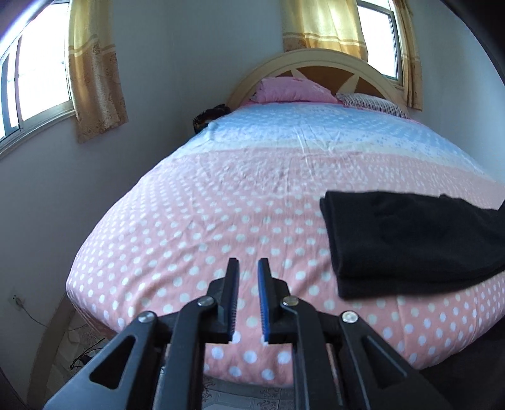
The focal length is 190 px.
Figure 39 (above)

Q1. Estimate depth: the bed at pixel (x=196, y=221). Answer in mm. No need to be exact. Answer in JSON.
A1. {"result_mm": 221}

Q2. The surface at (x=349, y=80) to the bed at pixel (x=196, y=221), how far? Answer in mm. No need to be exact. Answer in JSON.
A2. {"result_mm": 1938}

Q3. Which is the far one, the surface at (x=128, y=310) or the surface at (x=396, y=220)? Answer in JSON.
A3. {"result": "surface at (x=396, y=220)"}

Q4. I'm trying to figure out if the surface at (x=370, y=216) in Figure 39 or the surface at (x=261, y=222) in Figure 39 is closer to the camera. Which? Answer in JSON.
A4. {"result": "surface at (x=370, y=216) in Figure 39"}

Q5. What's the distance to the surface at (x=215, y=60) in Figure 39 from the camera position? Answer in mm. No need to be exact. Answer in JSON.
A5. {"result_mm": 1429}

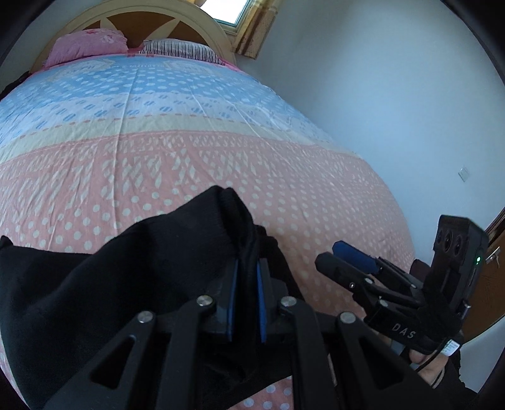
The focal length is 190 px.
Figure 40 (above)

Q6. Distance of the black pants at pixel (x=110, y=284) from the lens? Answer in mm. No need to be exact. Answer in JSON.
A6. {"result_mm": 101}

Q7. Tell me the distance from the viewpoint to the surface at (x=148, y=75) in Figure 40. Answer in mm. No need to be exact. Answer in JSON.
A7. {"result_mm": 492}

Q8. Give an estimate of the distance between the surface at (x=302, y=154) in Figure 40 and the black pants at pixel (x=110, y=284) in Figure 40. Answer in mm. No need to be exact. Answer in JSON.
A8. {"result_mm": 455}

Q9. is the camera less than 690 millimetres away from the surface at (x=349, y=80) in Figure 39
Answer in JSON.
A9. {"result": false}

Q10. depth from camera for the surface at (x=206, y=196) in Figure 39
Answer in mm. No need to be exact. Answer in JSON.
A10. {"result_mm": 264}

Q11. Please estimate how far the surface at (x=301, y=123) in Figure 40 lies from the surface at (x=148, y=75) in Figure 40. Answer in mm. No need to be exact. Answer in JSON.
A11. {"result_mm": 613}

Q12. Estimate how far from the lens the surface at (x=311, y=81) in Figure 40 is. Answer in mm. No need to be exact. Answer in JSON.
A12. {"result_mm": 1440}

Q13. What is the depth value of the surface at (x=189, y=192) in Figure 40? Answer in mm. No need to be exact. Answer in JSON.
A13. {"result_mm": 229}

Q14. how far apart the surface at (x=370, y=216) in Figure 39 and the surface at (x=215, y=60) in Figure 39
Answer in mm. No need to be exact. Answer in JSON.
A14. {"result_mm": 2036}

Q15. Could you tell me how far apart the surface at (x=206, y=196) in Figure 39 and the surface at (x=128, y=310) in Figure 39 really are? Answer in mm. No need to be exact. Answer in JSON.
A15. {"result_mm": 179}

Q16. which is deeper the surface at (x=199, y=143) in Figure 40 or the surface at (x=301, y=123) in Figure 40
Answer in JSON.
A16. {"result": "surface at (x=301, y=123) in Figure 40"}

